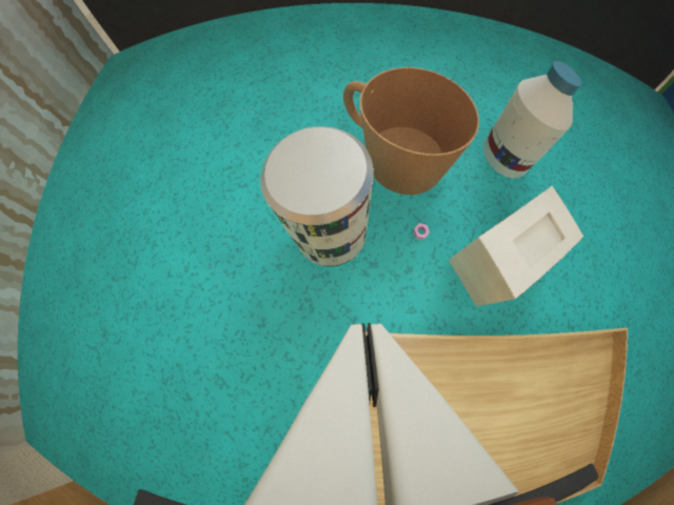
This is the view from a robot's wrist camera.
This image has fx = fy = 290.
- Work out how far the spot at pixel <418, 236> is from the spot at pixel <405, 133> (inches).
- 4.7 inches
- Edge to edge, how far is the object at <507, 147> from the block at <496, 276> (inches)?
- 1.8 inches
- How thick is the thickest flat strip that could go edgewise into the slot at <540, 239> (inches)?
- 1.0 inches
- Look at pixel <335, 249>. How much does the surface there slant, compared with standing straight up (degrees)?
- 0°
